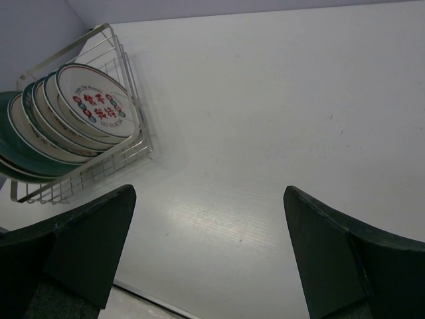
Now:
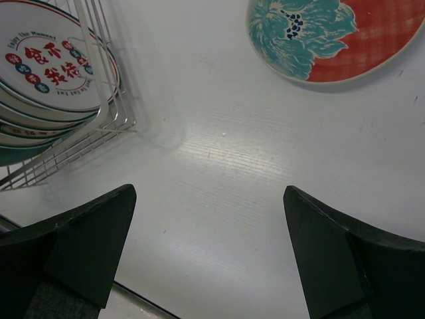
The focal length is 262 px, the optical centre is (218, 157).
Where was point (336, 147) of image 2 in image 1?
[296, 162]
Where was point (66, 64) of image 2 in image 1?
[107, 108]
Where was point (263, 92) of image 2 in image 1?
[246, 129]
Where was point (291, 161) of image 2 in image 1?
[266, 173]
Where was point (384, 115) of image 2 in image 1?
[325, 140]
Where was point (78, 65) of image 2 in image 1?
[114, 110]
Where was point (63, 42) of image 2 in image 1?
[106, 95]
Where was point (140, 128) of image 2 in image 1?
[154, 156]
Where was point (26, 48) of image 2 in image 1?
[84, 95]
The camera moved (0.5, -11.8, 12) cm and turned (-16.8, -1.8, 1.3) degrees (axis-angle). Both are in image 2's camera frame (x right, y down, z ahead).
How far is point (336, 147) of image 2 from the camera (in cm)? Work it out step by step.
Same point in image 1: (296, 162)
Lens distortion: small
Without the rotation = (296, 162) rotated by (16.8, 1.8, -1.3) degrees = (308, 81)
Parallax in y = 81 - 147 = -66 px
Pixels from centre = 81 - 157 = -76 px
Depth = (focal length * move down - pixels from centre * move ahead) / parallax = (262 * (-11.8) - (-76) * 12) / (-66) = (-3091.6 - (-912)) / (-66) = -2179.6 / (-66) = 33.0 cm
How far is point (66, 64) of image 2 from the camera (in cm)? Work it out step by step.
Same point in image 1: (107, 108)
Lens distortion: small
Without the rotation = (107, 108) rotated by (16.8, 1.8, -1.3) degrees = (104, 25)
Parallax in y = 25 - 64 = -39 px
Pixels from centre = 25 - 157 = -132 px
Depth = (focal length * move down - pixels from centre * move ahead) / parallax = (262 * (-11.8) - (-132) * 12) / (-39) = (-3091.6 - (-1584)) / (-39) = -1507.6 / (-39) = 38.7 cm
